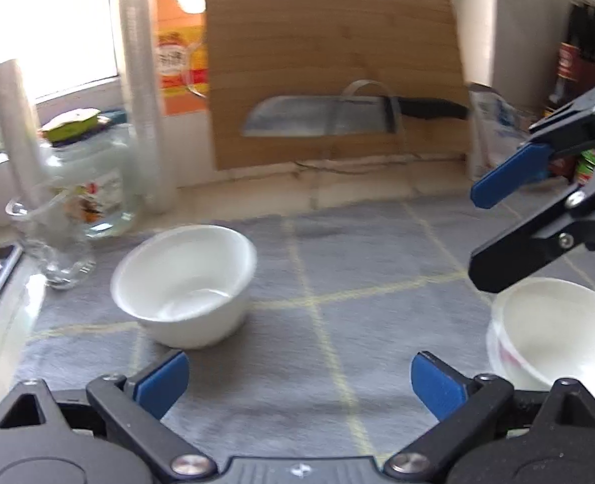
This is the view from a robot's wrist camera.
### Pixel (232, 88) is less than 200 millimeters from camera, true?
Nope

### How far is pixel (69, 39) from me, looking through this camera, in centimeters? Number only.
50

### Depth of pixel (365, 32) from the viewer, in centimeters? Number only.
43

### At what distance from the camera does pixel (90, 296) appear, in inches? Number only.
13

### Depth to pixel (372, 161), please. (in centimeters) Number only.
57

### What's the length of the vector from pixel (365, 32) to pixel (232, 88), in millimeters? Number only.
189

